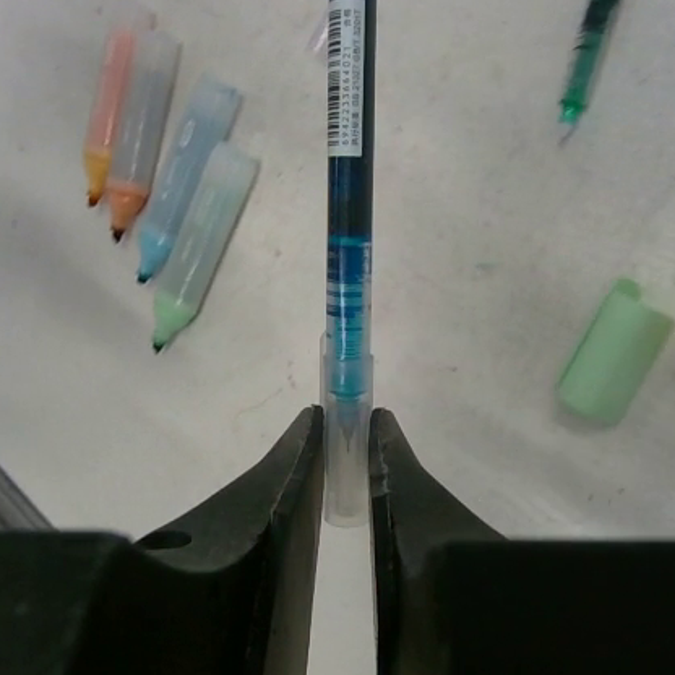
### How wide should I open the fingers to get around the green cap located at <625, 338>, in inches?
Approximately 0.9 in.

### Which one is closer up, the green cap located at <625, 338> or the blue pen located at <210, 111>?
The green cap.

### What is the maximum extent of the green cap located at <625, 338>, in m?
Approximately 0.038 m.

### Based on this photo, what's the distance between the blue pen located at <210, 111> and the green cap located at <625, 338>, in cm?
Approximately 20.6 cm.

